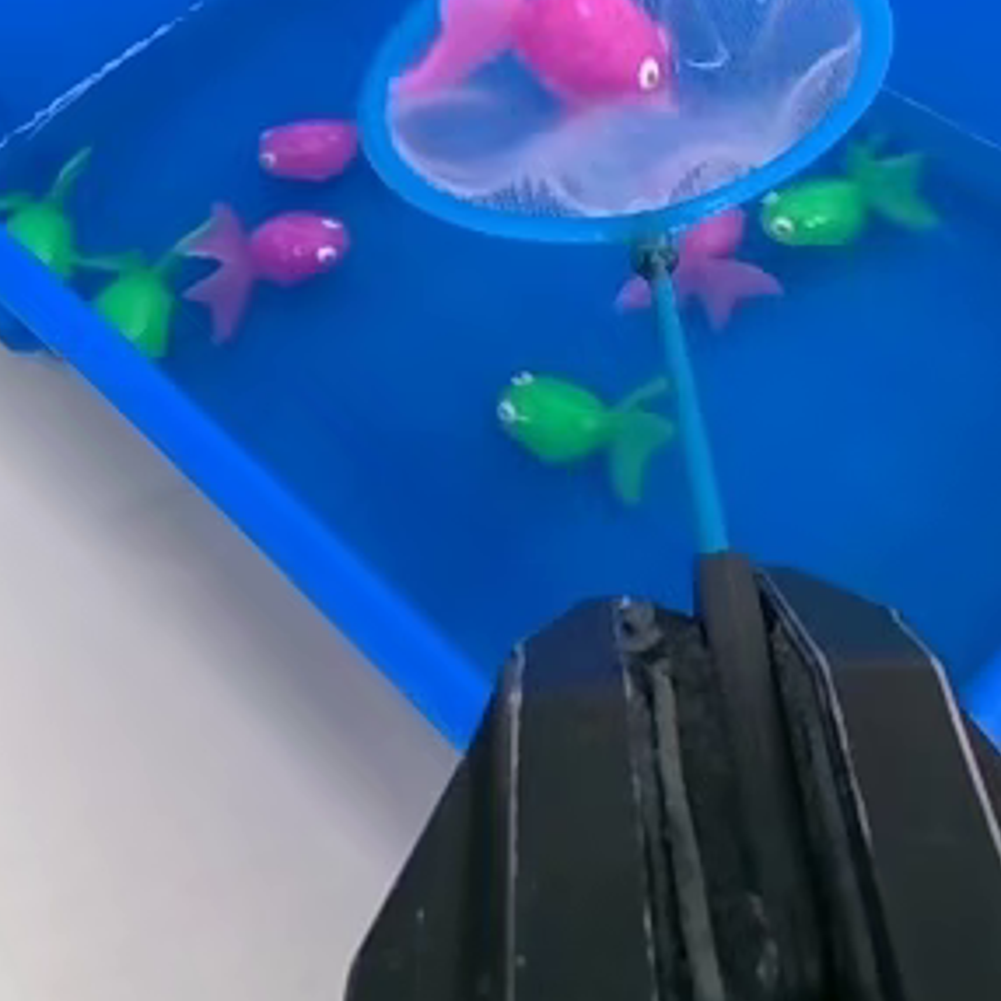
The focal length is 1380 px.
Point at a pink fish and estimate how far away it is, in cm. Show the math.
Position in the image: (292, 246)
Endpoints: (186, 295), (304, 214)
Size in the image = √((304 - 186)² + (295 - 214)²) = 143 px
True size ≈ 3.5 cm
Depth = focal length · true size / size in the image = 1380 · 3.5 / 143 = 33.8 cm
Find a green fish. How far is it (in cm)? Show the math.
Position in the image: (547, 418)
Endpoints: (516, 375), (660, 447)
Size in the image = √((660 - 516)² + (447 - 375)²) = 161 px
True size ≈ 3.4 cm
Depth = focal length · true size / size in the image = 1380 · 3.4 / 161 = 29.1 cm
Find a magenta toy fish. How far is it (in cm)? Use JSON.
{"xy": [579, 33], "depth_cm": 21.9}
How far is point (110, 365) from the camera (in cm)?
25.2
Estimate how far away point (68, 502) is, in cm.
32.3
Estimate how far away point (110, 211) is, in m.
0.338
